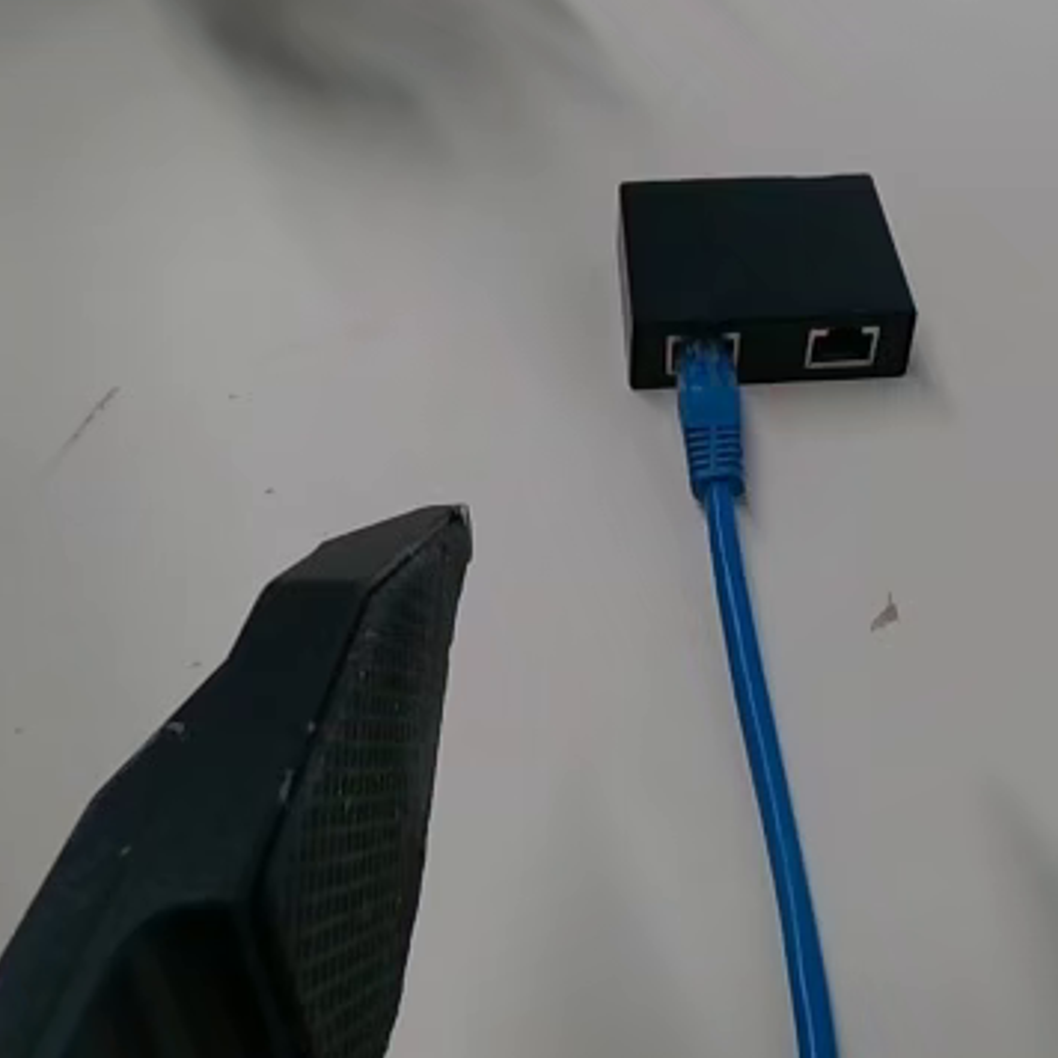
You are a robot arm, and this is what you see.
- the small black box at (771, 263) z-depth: 23.4 cm
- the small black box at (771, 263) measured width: 5.5 cm
